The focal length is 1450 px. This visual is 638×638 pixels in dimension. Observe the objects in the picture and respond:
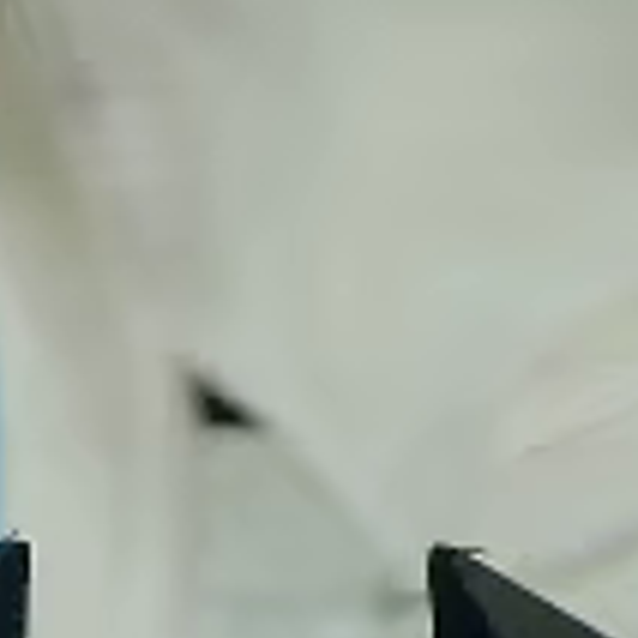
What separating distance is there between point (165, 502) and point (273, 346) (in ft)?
0.10

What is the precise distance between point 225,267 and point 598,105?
0.201ft

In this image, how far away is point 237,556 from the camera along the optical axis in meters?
0.23

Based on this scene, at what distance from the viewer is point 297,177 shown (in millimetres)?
216

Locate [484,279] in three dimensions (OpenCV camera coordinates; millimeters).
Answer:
(26, -6, 229)

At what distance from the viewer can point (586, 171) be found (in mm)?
227

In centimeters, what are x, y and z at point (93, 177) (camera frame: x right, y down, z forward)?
(-3.3, -2.0, 20.8)

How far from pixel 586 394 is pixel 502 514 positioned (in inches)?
0.97

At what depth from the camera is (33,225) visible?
0.682 ft

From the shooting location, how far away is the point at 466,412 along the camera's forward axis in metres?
0.23

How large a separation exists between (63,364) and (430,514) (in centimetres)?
6.7

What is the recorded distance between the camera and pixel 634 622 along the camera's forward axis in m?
0.26

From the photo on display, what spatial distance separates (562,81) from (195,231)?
5.9 centimetres

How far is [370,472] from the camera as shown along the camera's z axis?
0.23 m

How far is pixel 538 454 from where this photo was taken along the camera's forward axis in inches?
9.49

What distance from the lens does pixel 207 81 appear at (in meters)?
0.21

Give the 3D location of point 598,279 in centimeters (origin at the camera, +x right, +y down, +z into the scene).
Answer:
(4.5, -0.6, 23.4)

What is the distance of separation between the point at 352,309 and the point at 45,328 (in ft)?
0.15
